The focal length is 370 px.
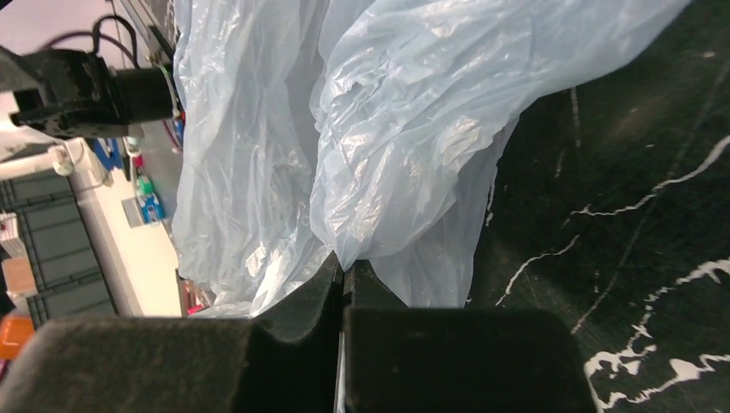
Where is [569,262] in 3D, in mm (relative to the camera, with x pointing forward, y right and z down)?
(139, 76, 20)

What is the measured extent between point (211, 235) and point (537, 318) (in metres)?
0.181

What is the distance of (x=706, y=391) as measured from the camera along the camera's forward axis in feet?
0.381

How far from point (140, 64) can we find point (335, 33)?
1.810ft

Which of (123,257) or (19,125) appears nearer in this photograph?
(19,125)

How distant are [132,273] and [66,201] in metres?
0.608

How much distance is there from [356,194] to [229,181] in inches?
3.54

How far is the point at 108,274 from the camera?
2166 mm

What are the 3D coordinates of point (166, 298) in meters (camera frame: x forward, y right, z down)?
(2.212, -1.188, 0.529)

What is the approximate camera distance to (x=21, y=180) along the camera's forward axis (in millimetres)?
2242

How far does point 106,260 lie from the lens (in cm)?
220.1

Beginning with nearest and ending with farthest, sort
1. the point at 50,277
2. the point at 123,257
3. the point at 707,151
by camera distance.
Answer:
1. the point at 707,151
2. the point at 50,277
3. the point at 123,257

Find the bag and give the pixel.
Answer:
[413, 129]

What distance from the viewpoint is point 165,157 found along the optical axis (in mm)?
643

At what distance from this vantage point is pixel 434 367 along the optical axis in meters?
0.031

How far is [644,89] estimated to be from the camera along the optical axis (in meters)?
0.106

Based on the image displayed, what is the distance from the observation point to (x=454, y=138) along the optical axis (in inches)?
4.38

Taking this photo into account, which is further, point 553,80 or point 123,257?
point 123,257
